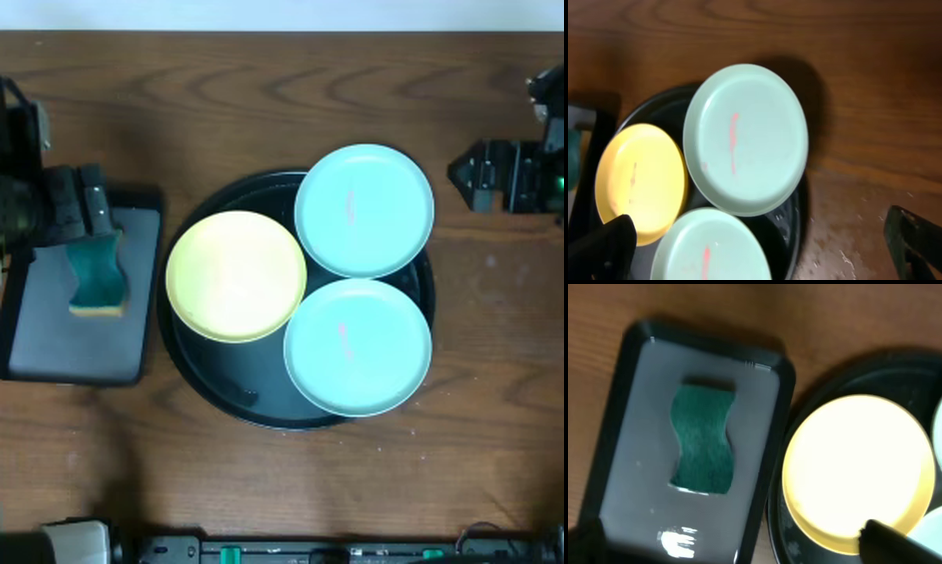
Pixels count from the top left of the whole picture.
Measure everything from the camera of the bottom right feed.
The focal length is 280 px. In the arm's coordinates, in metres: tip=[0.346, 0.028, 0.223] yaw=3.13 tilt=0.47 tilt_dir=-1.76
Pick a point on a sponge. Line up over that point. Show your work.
Sponge: at (704, 439)
Going straight down, the gripper lands at: (715, 467)
Error right in the image ≈ -0.012 m
Error up in the image ≈ 0.031 m
Image right, in the arm's axes = (cos(yaw), sin(yaw)) = (cos(3.13), sin(3.13)) = (-1.000, 0.012)
Image up, in the arm's axes = (-sin(yaw), cos(yaw)) = (-0.012, -1.000)
Move = error right × image right + error up × image up = -0.012 × (-1.000, 0.012) + 0.031 × (-0.012, -1.000) = (0.012, -0.031) m
New position = tip + move = (0.346, 0.028) + (0.012, -0.031) = (0.358, -0.003) m
Distance to move = √(0.012² + (-0.031)²) = 0.033 m
Lined up before moving (within 0.02 m)? 0.033 ≥ 0.02, so no
